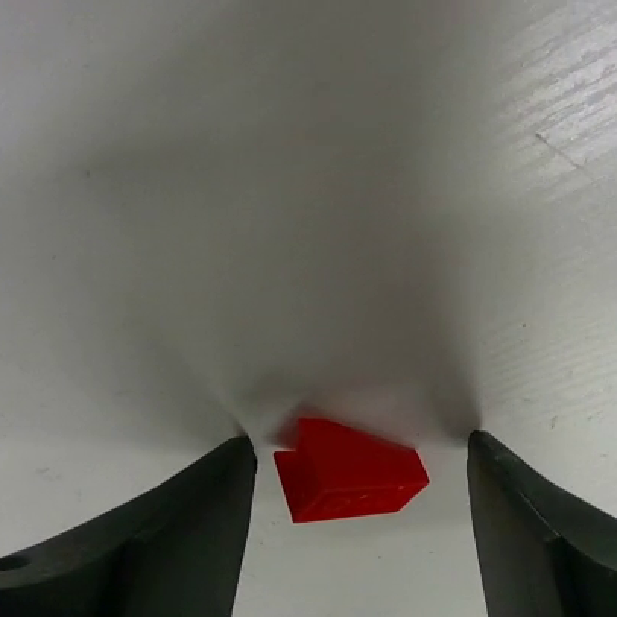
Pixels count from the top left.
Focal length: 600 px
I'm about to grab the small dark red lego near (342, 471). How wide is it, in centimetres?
2.3
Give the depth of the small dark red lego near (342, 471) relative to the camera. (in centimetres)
14.0
